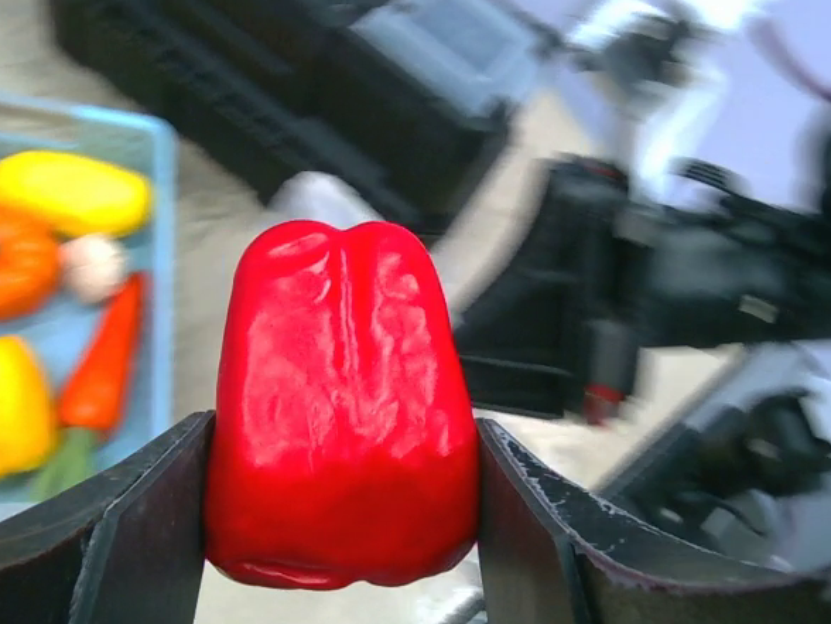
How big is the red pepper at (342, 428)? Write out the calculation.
Actual size ≈ 8.0 cm
Edges: (339, 588), (346, 231)
Size in pixels = √((346 - 339)² + (588 - 231)²) = 357 px
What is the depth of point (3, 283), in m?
0.395
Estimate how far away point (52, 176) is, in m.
0.436
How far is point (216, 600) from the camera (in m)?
0.409
